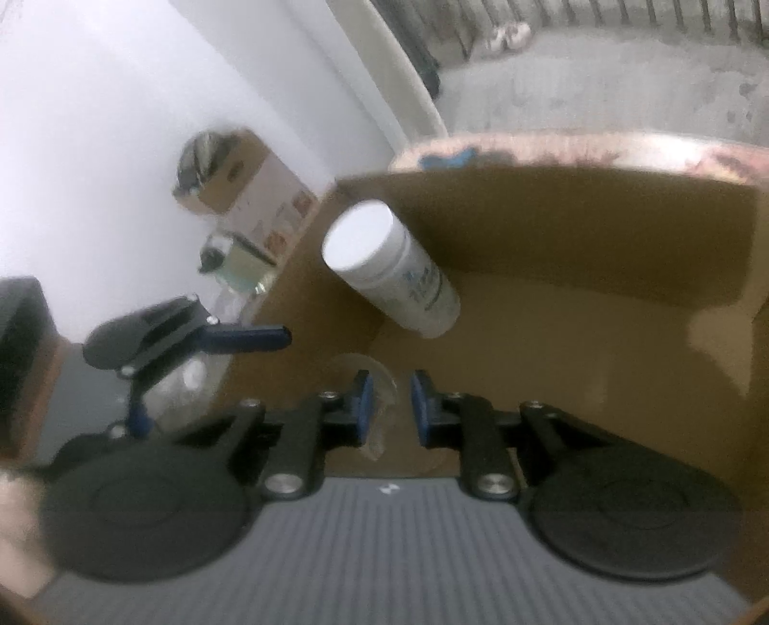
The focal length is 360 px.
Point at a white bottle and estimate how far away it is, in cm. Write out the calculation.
Location: (390, 269)
Edge pixels: (365, 298), (423, 247)
Size in the image = √((423 − 365)² + (298 − 247)²) = 77 px
Physical size ≈ 4.9 cm
Depth = focal length × physical size ÷ size in the image = 360 × 4.9 ÷ 77 = 22.9 cm
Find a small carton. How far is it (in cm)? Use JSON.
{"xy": [241, 188], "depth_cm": 111.8}
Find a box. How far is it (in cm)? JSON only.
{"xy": [577, 231], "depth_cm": 18.7}
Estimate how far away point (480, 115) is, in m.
1.247
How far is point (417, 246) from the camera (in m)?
0.229
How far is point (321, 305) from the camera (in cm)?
26.8
